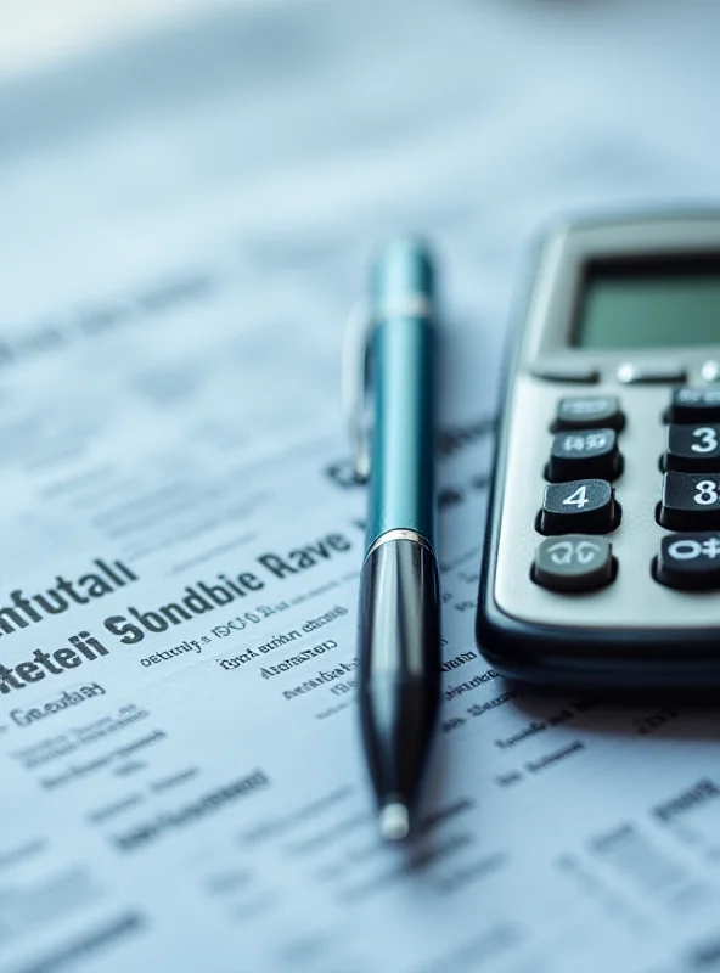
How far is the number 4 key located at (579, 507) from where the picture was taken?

Roughly 0.329m from the viewpoint.

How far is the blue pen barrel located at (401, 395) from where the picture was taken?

Roughly 0.374m from the viewpoint.

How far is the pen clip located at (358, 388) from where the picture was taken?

Roughly 0.392m from the viewpoint.

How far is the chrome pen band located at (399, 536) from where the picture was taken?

Roughly 0.329m from the viewpoint.

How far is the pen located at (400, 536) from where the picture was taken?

Roughly 0.329m from the viewpoint.

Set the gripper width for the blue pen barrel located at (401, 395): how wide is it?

0.010m, roughly.

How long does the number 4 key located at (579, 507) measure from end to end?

Roughly 0.012m at its longest.

